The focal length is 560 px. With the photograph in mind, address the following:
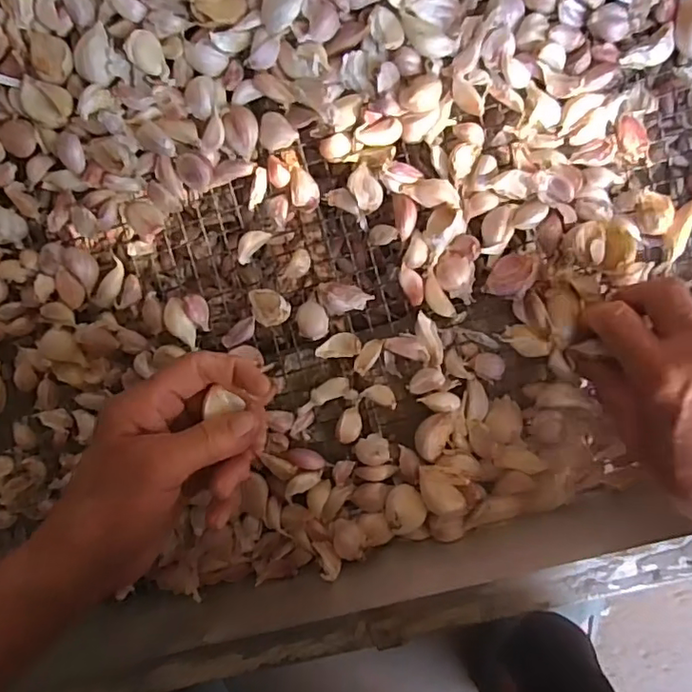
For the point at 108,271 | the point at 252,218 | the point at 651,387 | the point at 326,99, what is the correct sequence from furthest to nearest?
the point at 252,218, the point at 108,271, the point at 326,99, the point at 651,387

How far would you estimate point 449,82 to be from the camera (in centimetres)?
36.2

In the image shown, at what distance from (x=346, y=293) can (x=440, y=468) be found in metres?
0.129

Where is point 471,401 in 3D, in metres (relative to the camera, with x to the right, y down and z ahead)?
(0.083, 0.036, 0.367)

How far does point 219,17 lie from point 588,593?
0.405 meters

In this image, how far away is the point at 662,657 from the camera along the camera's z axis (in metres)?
0.460

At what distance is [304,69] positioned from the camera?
36.0 cm

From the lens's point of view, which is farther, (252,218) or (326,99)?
(252,218)

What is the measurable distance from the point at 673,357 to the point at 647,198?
11.6 cm

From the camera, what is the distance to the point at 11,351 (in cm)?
39.8

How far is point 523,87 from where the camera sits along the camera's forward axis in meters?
0.358

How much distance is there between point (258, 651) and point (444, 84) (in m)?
0.371

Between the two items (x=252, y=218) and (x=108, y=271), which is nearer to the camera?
(x=108, y=271)

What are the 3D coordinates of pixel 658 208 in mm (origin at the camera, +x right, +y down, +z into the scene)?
(190, -83, 339)

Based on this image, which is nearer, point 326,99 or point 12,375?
point 326,99

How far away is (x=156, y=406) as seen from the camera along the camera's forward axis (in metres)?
0.292

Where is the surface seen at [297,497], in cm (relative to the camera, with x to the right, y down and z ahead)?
(-3.3, 10.3, 38.4)

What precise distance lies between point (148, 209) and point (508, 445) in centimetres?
28.8

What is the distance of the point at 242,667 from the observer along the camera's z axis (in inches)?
13.41

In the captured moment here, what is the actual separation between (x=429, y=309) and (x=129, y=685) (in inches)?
11.87

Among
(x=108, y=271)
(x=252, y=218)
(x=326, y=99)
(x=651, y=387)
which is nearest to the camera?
(x=651, y=387)

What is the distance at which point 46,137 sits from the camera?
0.378 meters

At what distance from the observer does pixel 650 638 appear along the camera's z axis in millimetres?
459
